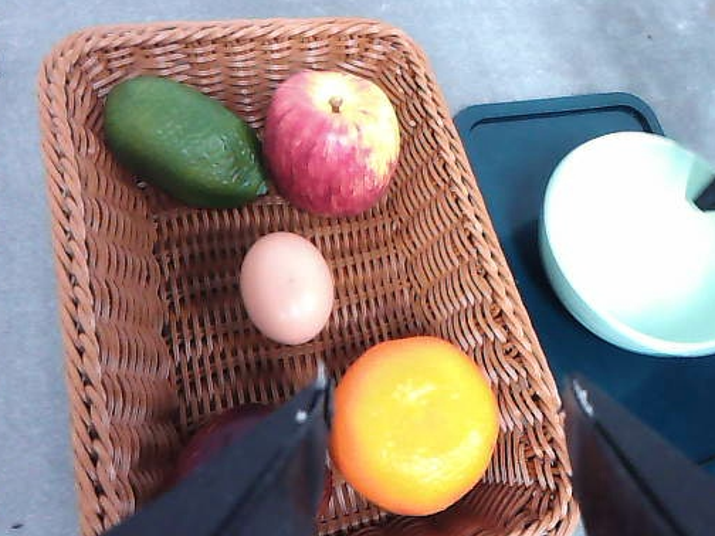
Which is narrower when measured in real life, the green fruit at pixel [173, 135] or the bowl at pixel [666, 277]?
The green fruit.
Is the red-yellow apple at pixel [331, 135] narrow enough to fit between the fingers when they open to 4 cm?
Nope.
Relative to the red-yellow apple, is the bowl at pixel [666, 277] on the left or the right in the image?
Right.
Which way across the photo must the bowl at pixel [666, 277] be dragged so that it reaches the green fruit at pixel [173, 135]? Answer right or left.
Left.
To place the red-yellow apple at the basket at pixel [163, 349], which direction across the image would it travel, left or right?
Left.
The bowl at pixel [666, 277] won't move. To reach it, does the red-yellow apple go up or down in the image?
Down.
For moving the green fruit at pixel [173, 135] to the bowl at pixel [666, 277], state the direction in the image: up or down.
Down.
